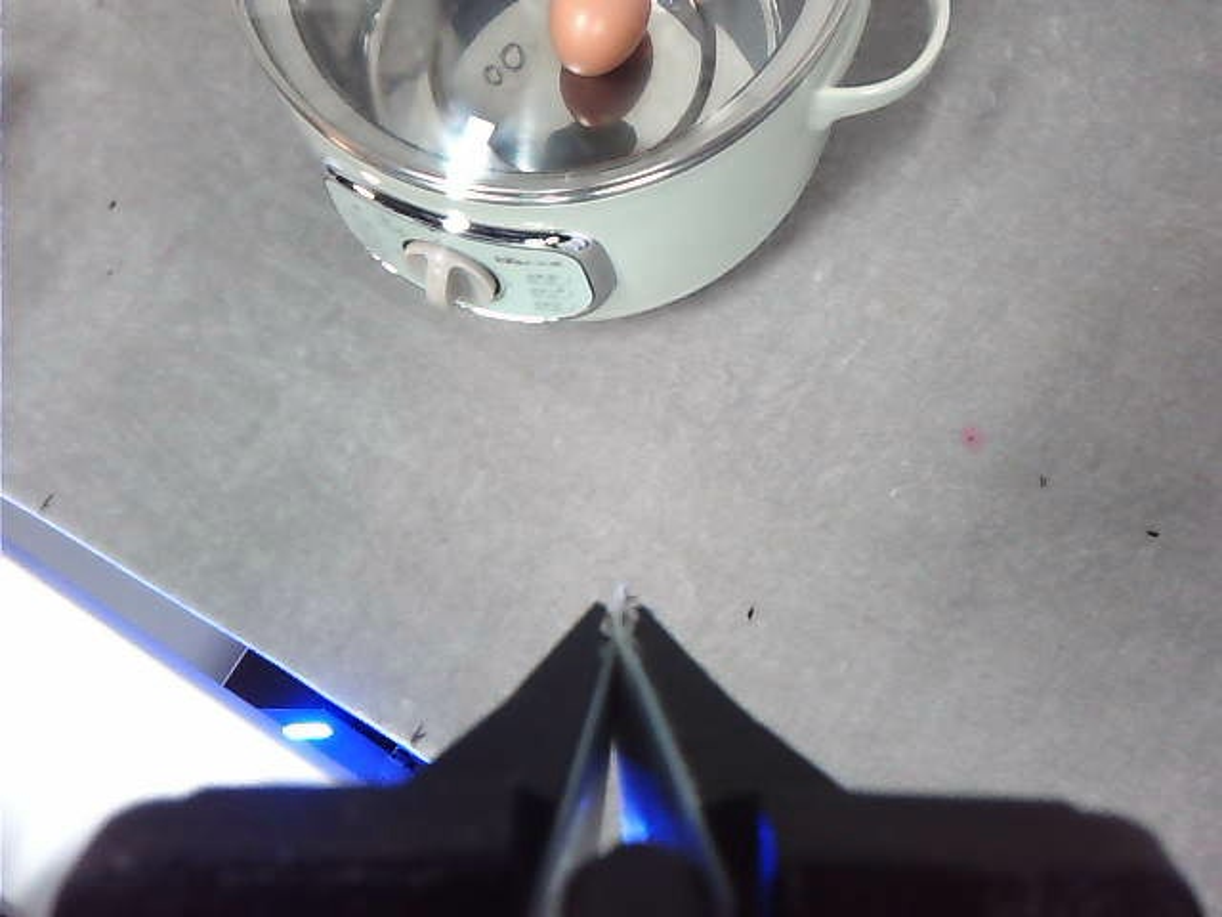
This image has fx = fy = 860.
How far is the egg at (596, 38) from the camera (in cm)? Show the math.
True size ≈ 3.9 cm
Endpoints: (552, 38), (640, 38)
Apparent size = 640 - 552 = 88 px
Distance from the camera = focal length * true size / apparent size = 860 * 3.9 / 88 = 38.1 cm
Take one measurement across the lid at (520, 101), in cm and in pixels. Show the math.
True size ≈ 17.6 cm
Endpoints: (291, 101), (781, 101)
Apparent size = 781 - 291 = 490 px
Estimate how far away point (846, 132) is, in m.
0.439
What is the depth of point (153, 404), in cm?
43.3
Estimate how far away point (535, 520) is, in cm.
41.1
